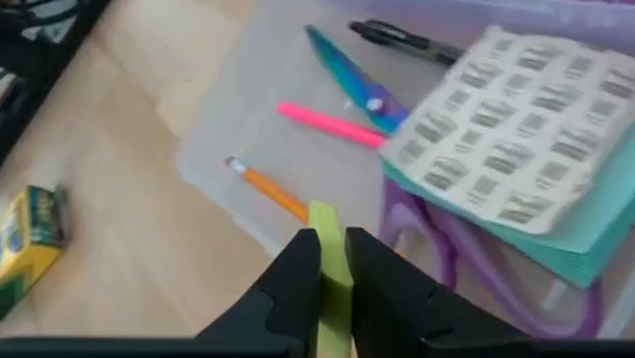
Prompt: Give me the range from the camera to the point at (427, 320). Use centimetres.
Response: 6.4

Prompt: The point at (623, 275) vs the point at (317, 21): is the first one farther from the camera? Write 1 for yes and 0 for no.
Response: 0

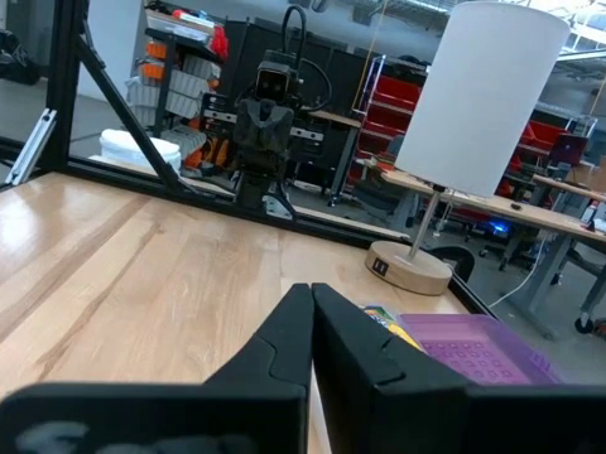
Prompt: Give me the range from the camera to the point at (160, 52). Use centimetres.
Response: 245.2

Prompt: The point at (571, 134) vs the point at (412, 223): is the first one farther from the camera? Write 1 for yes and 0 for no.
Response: 1

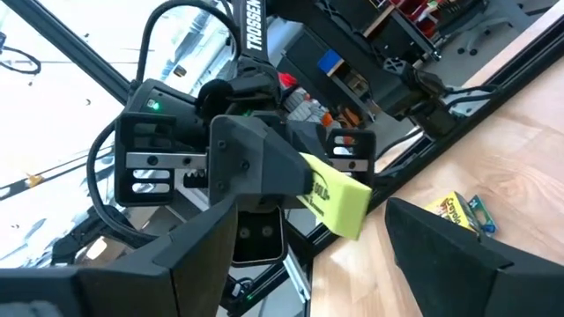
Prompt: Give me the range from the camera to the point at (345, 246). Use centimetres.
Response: 52.6

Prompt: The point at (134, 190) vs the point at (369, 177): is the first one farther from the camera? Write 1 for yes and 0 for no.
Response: 0

